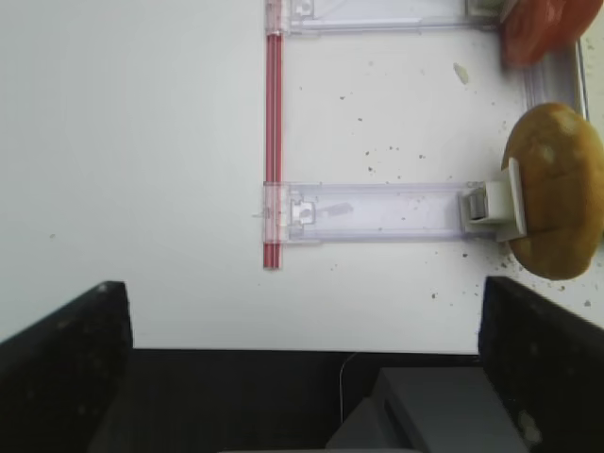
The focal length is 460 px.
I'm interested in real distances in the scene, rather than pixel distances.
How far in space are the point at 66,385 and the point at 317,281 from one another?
21.2cm

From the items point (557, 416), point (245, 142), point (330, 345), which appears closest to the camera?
point (557, 416)

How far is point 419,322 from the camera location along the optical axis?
277 millimetres

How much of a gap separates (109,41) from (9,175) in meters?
0.11

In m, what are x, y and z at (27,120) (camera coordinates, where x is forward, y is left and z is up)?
(0.309, 0.182, 0.056)

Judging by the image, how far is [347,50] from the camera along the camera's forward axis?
1.010ft

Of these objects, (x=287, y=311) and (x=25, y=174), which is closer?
(x=287, y=311)

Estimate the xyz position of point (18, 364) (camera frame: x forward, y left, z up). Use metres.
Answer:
(0.076, 0.046, -0.026)

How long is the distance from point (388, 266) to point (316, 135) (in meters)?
0.10

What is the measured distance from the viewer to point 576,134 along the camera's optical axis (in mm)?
204

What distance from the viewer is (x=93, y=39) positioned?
31.6 centimetres

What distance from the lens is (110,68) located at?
0.31 m

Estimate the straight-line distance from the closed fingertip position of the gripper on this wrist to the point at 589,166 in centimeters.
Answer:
14.9

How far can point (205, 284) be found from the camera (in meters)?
0.29

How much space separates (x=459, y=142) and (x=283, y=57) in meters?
0.13

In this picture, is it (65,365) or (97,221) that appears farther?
(97,221)

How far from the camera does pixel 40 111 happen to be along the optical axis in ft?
1.02

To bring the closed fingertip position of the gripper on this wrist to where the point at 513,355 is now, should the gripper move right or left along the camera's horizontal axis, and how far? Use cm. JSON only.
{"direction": "right", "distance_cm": 4.0}

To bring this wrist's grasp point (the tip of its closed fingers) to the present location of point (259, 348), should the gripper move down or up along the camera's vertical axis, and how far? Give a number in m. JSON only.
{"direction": "down", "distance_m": 0.058}

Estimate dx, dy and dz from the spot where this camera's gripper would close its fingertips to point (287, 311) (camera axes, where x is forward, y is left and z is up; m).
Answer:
(0.160, 0.011, -0.037)

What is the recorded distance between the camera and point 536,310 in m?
0.10

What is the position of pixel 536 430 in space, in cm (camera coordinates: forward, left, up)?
(8.2, -4.1, -4.0)

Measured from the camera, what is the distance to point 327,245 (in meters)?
0.29

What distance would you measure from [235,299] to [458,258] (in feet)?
0.45

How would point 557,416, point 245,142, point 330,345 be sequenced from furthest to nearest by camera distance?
1. point 245,142
2. point 330,345
3. point 557,416

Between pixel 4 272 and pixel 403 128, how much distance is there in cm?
26.9
